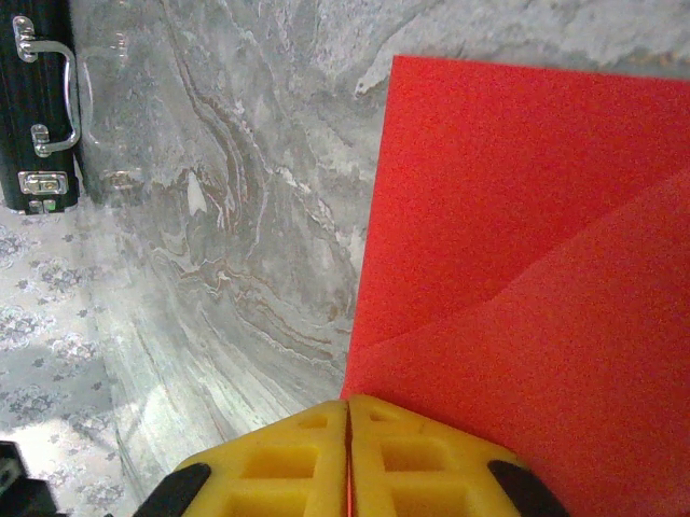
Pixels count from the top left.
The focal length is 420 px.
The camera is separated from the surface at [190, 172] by 17 cm.
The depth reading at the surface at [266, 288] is 13 cm.
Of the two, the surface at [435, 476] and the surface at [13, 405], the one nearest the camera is the surface at [435, 476].
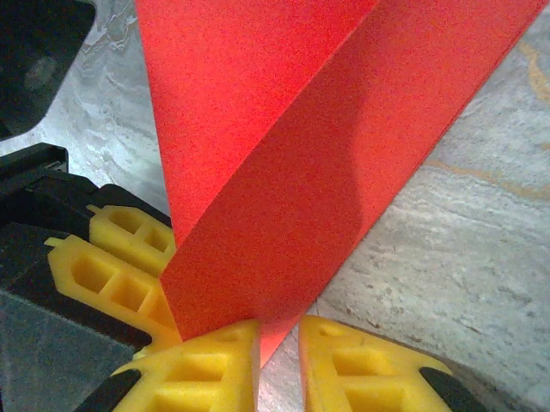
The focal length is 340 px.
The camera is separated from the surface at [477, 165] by 7 cm.
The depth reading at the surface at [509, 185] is 6 cm.
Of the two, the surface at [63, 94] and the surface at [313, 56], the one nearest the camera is the surface at [313, 56].
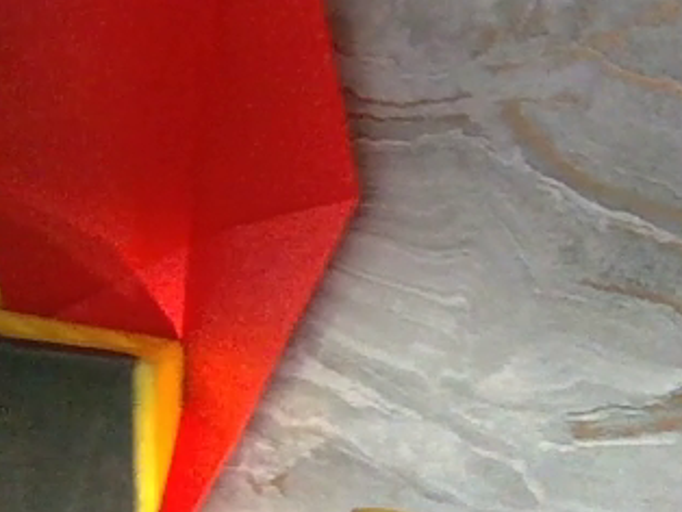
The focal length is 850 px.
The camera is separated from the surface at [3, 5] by 15 cm.
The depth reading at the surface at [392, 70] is 15 cm.
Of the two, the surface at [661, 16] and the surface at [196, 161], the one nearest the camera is the surface at [661, 16].
